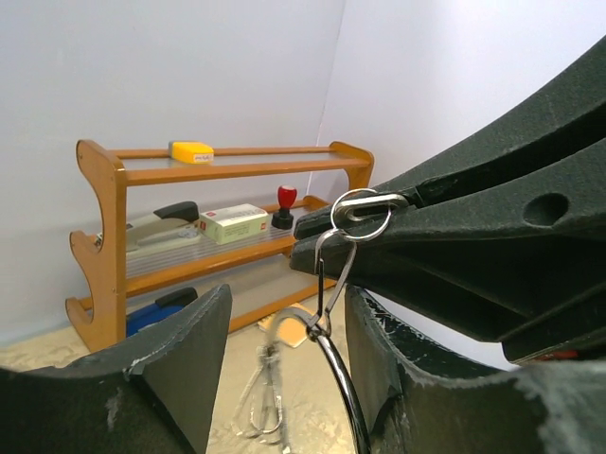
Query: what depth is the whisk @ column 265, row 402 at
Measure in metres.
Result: 0.501 meters.
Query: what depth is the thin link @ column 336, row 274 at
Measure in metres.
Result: 0.130 meters.
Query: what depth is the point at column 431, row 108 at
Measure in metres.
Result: 0.686 meters.
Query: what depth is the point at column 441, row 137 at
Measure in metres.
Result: 0.681 meters.
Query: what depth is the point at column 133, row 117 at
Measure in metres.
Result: 0.553 meters.
